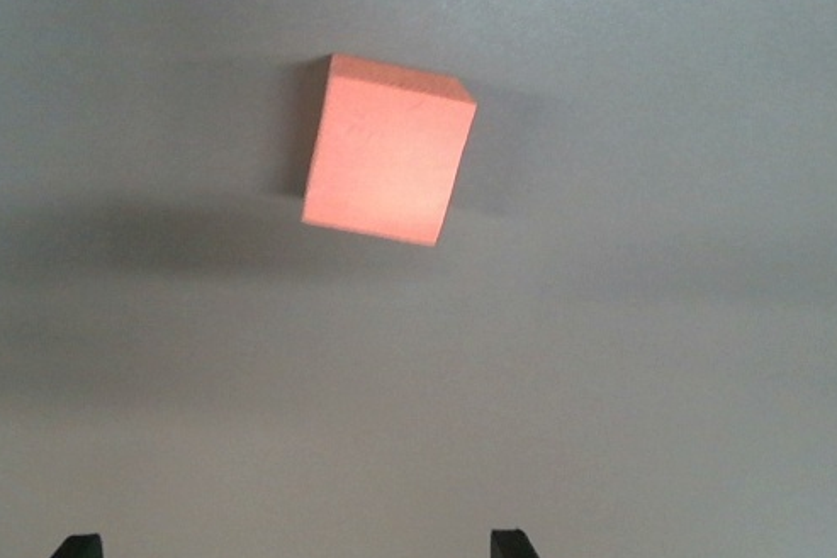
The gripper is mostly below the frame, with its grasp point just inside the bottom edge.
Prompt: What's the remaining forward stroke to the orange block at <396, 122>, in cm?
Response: 10.8 cm.

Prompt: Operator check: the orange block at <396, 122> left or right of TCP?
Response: Right.

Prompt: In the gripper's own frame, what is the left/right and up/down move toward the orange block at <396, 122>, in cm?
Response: Right by 3.3 cm and up by 11.9 cm.

